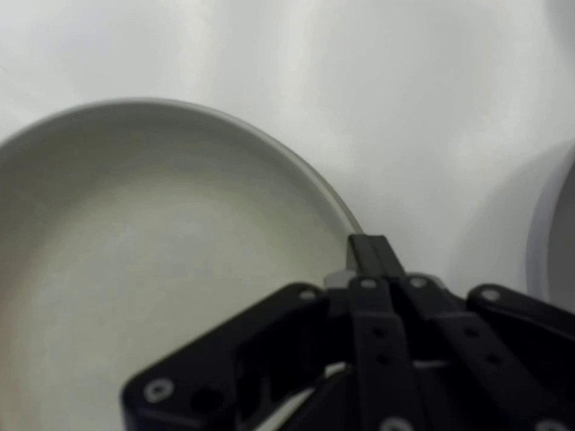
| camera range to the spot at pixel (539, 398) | 7.5 cm |
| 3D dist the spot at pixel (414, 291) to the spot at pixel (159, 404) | 7.4 cm |
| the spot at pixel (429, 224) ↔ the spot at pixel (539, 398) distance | 15.7 cm |
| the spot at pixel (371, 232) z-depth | 23.3 cm |
